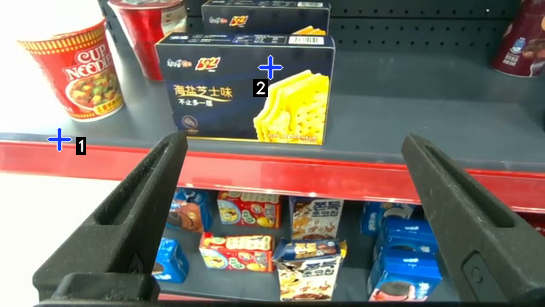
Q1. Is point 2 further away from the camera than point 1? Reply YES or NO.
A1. NO

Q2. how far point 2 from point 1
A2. approximately 277 mm

